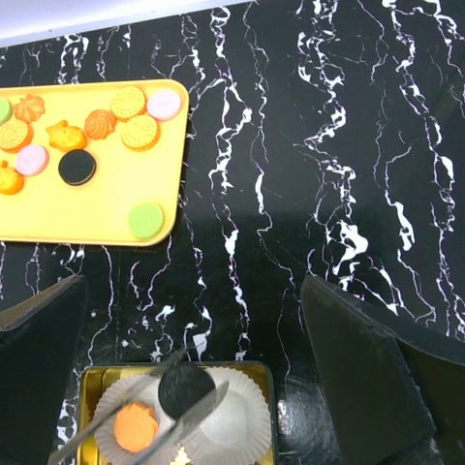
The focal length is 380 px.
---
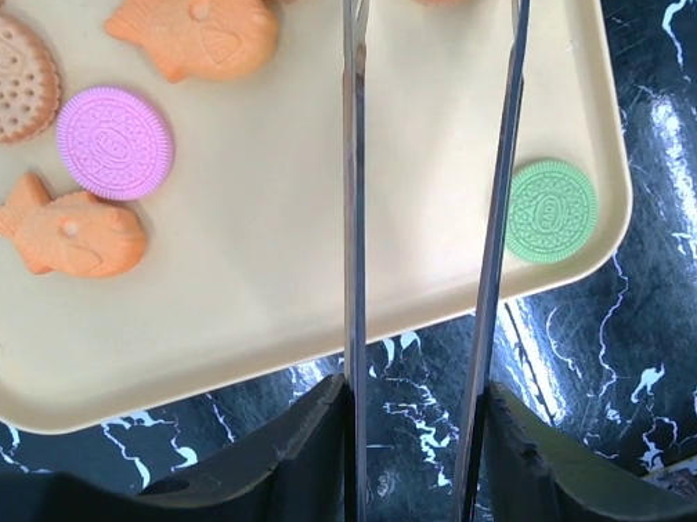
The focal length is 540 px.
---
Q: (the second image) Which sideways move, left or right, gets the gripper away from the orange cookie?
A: Right
